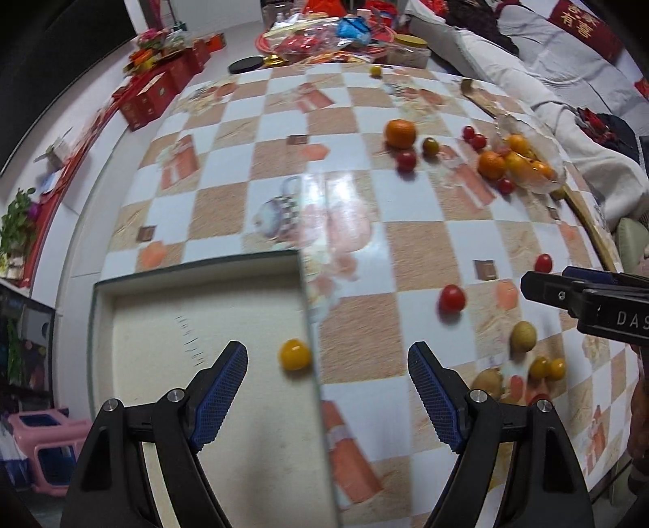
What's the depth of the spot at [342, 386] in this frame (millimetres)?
Estimated at 171 mm.
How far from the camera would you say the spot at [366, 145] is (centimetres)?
Somewhere near 25.5 cm.
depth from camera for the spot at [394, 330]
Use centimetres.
Looks like 18.4 cm.
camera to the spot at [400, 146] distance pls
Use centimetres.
Close to 24.2 cm.
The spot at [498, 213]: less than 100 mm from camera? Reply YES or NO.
NO.
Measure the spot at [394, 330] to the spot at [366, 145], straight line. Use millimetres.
About 204 mm.
